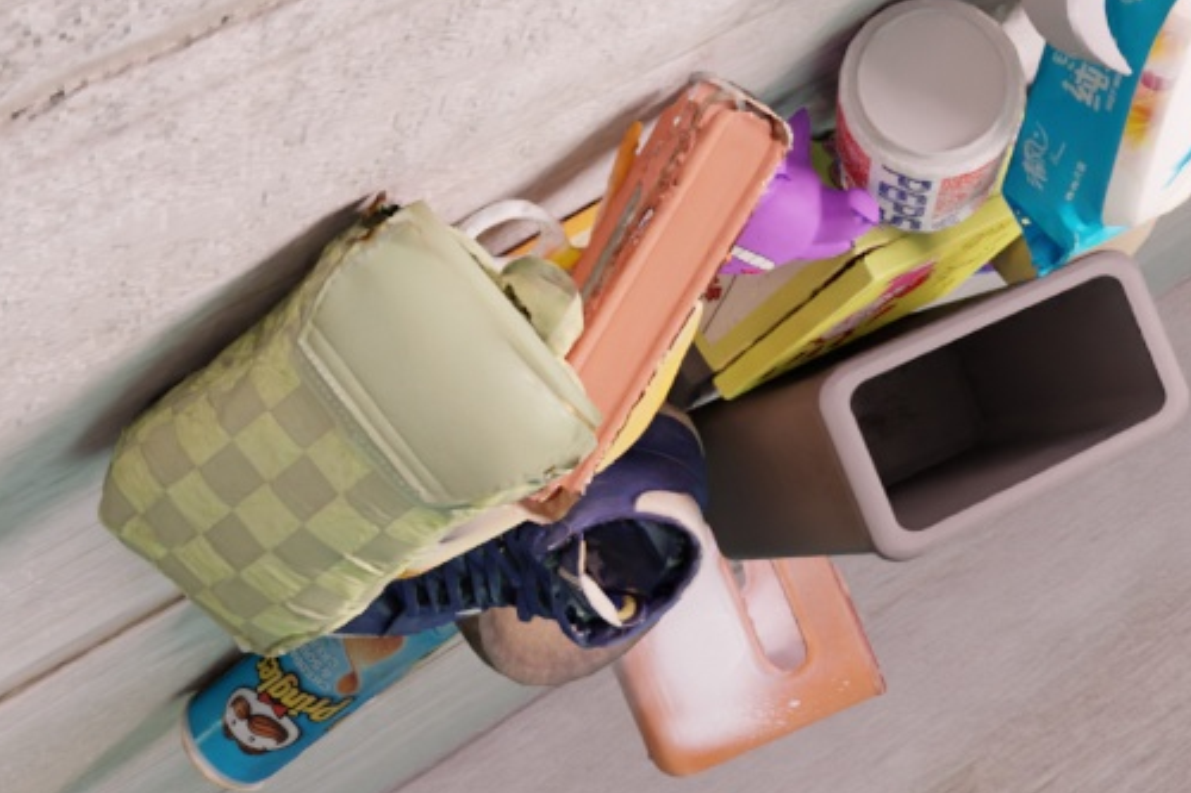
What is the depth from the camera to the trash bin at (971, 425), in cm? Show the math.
Opposite edges: (711, 526), (1165, 333)
Physical span across the line of sight ≈ 25.8 cm
Span in the image = √((1165 − 711)² + (526 − 333)²) = 493 px
Focal length ≈ 2190 px
Distance = focal length × physical span / span in the image = 2190 × 25.8 / 493 = 114.6 cm
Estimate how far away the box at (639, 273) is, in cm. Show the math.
Opposite edges: (736, 87), (525, 511)
Physical span across the line of sight ≈ 18.0 cm
Span in the image = √((736 − 525)² + (511 − 87)²) = 474 px
Distance = focal length × physical span / span in the image = 2190 × 18.0 / 474 = 83.2 cm
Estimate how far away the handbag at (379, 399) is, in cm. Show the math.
Opposite edges: (188, 599), (557, 269)
Physical span across the line of sight ≈ 17.7 cm
Span in the image = √((557 − 188)² + (599 − 269)²) = 495 px
Distance = focal length × physical span / span in the image = 2190 × 17.7 / 495 = 78.3 cm
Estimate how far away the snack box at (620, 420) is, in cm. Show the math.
Opposite edges: (502, 199), (448, 561)
Physical span across the line of sight ≈ 16.1 cm
Span in the image = √((502 − 448)² + (561 − 199)²) = 366 px
Distance = focal length × physical span / span in the image = 2190 × 16.1 / 366 = 96.3 cm
